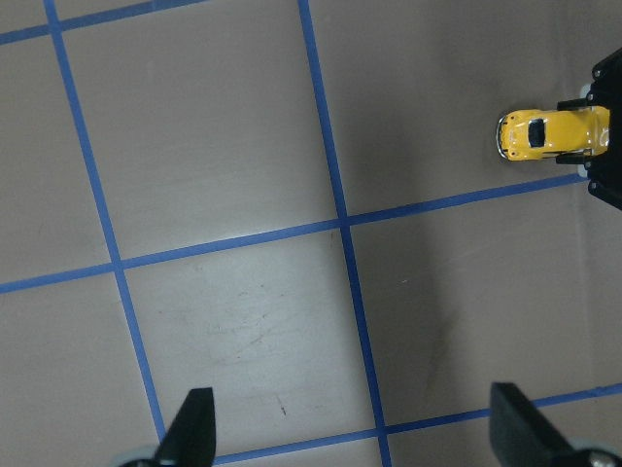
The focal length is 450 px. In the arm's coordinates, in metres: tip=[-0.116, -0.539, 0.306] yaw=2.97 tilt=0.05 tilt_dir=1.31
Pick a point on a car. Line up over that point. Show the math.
Car: at (530, 135)
Where the gripper would land: (326, 244)
Error right in the image ≈ 0.188 m
Error up in the image ≈ 0.108 m
Image right, in the arm's axes = (cos(yaw), sin(yaw)) = (cos(2.97), sin(2.97)) = (-0.985, 0.171)
Image up, in the arm's axes = (-sin(yaw), cos(yaw)) = (-0.171, -0.985)
Move = error right * image right + error up * image up = 0.188 * (-0.985, 0.171) + 0.108 * (-0.171, -0.985) = (-0.204, -0.074) m
Target = tip + move = (-0.116, -0.539) + (-0.204, -0.074) = (-0.320, -0.613) m
Distance to move = sqrt((-0.204)^2 + (-0.074)^2) = 0.217 m
Lined up before moving (within 0.02 m)? 0.217 >= 0.02, so no
